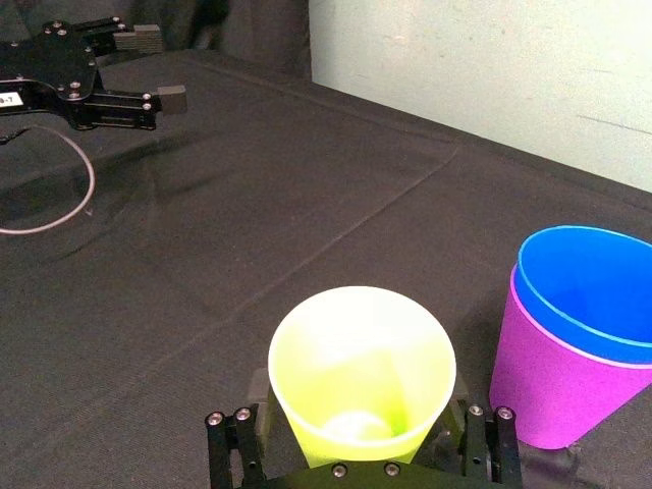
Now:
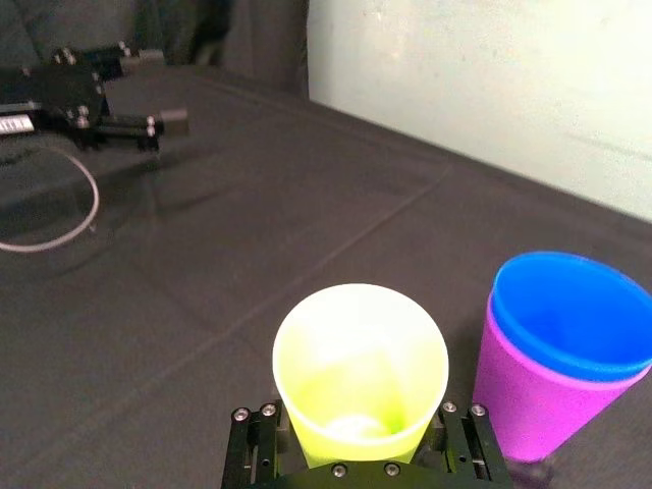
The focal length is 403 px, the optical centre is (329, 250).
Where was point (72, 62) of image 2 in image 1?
[63, 34]
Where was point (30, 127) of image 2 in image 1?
[19, 103]
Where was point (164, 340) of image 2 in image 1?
[164, 326]
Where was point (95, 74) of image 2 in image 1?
[87, 48]
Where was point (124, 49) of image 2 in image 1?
[118, 23]
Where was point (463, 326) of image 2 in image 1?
[477, 308]
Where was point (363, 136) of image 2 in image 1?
[368, 117]
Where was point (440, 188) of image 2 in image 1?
[450, 169]
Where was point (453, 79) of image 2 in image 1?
[460, 60]
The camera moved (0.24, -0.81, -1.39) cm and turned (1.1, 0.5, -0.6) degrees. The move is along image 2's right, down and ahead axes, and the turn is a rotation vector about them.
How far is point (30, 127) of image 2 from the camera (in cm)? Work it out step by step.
In image 1: (19, 103)
Lens distortion: small
Without the rotation = (19, 103) rotated by (-1.1, -0.5, 0.6) degrees = (17, 108)
Disparity in y = 108 − 127 = -19 px
Pixels from centre = 108 − 250 = -142 px
Depth = (focal length × move down − pixels from centre × move ahead) ÷ disparity = (403 × (-0.81) − (-142) × (-1.39)) ÷ (-19) = (-326.43 − 197.38) ÷ (-19) = -523.81 ÷ (-19) = 27.6 cm
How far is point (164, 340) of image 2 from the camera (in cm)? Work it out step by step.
In image 1: (164, 326)
Lens distortion: small
Without the rotation = (164, 326) rotated by (-1.1, -0.5, 0.6) degrees = (158, 333)
Disparity in y = 333 − 340 = -7 px, too small to triangulate
Depth ≈ 26.5 cm
